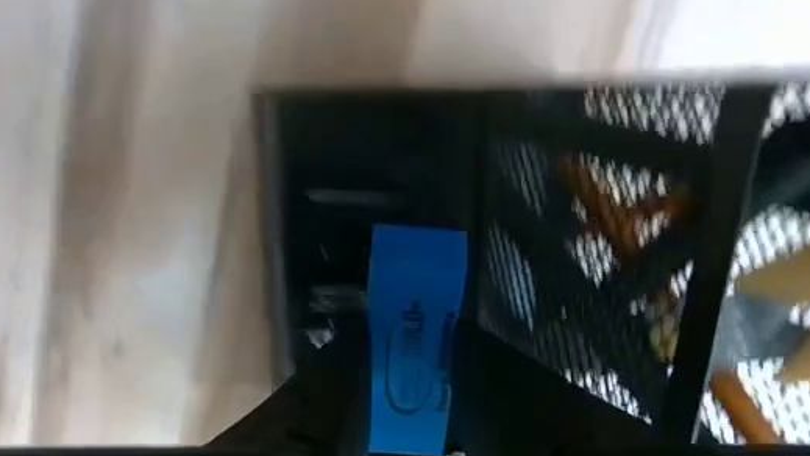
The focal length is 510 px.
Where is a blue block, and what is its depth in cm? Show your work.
Position in the image: (417, 341)
Opposite edges: (404, 455), (420, 226)
Span in the image = sqrt((420 - 404)^2 + (455 - 226)^2) = 230 px
Real span: about 4.9 cm
Distance from the camera = focal length * real span / span in the image = 510 * 4.9 / 230 = 10.9 cm
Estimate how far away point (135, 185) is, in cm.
13.9
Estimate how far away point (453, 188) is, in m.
0.16
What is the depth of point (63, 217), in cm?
13.7
